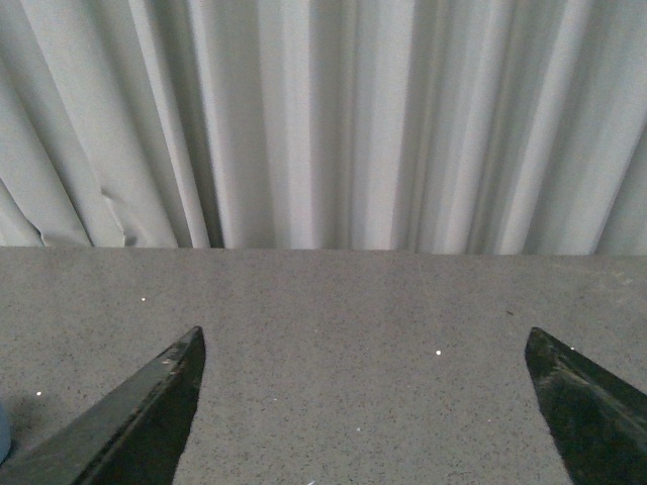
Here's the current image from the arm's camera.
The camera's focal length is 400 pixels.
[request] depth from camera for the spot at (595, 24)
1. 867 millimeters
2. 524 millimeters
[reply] 2
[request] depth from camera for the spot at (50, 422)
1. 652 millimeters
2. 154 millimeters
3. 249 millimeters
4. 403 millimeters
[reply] 4
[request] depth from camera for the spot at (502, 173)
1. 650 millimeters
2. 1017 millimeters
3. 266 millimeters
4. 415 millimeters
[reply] 1
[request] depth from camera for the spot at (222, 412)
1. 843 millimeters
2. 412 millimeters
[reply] 2
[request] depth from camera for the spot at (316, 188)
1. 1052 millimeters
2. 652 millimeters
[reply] 2
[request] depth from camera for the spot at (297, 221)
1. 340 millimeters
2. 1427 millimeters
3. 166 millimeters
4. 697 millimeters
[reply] 4
